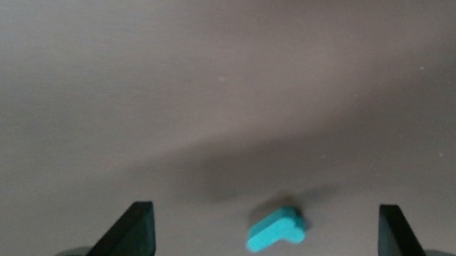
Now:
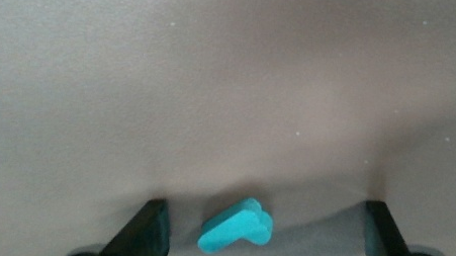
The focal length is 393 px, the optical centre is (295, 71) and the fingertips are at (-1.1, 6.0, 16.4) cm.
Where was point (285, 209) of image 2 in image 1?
[316, 213]
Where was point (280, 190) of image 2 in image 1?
[309, 197]
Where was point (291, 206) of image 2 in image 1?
[321, 211]
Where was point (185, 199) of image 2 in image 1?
[231, 208]
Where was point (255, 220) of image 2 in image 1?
[292, 224]
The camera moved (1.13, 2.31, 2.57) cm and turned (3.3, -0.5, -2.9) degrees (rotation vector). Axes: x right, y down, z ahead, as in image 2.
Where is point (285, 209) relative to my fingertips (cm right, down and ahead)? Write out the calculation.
Same point in image 1: (316, 213)
Lens distortion: small
With the camera's turn undone = (316, 213) rotated by (-3.3, 0.5, 2.9) degrees = (312, 240)
Shift in y = 240 - 209 = 31 px
Pixels from centre = 240 - 71 = 169 px
Depth = (focal length · move down - pixels from centre · move ahead) / shift = (393 · 2.31 - 169 · 2.57) / 31 = (907.83 - 434.33) / 31 = 473.5 / 31 = 15.3 cm
Right of the camera = (x - centre x) · depth / focal length = (285 - 295) · 15.3 / 393 = -0.4 cm
Down from the camera = (y - centre y) · depth / focal length = (209 - 71) · 15.3 / 393 = 5.4 cm
From the fingertips = (right, down, depth) - fingertips = (-0.4, 5.4, 15.3) - (-1.1, 6.0, 16.4) = (0.7, -0.6, -1.1) cm
Between the fingers? yes
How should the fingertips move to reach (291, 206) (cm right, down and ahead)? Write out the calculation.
Same point in image 1: (321, 211)
Lens distortion: small
With the camera's turn undone = (321, 211) rotated by (-3.3, 0.5, 2.9) degrees = (317, 238)
Shift in y = 238 - 206 = 32 px
Pixels from centre = 238 - 71 = 167 px
Depth = (focal length · move down - pixels from centre · move ahead) / shift = (393 · 2.31 - 167 · 2.57) / 32 = (907.83 - 429.19) / 32 = 478.64 / 32 = 15.0 cm
Right of the camera = (x - centre x) · depth / focal length = (291 - 295) · 15.0 / 393 = -0.2 cm
Down from the camera = (y - centre y) · depth / focal length = (206 - 71) · 15.0 / 393 = 5.2 cm
From the fingertips = (right, down, depth) - fingertips = (-0.2, 5.2, 15.0) - (-1.1, 6.0, 16.4) = (0.9, -0.8, -1.4) cm
Between the fingers? yes
